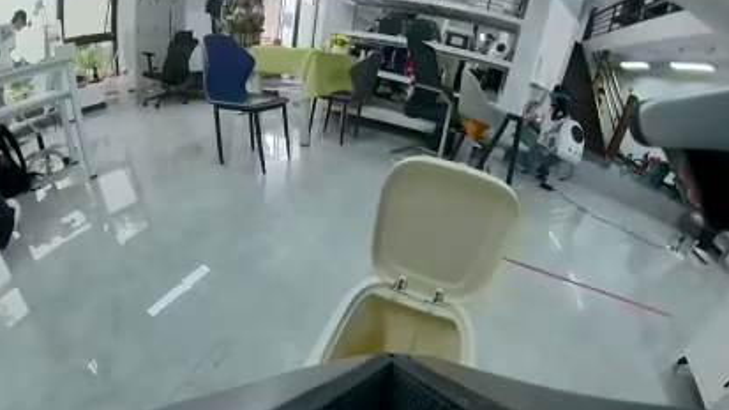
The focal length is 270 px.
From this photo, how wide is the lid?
18.5 cm
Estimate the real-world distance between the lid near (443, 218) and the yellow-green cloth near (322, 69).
198.0 cm
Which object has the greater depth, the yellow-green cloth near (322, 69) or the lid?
The yellow-green cloth
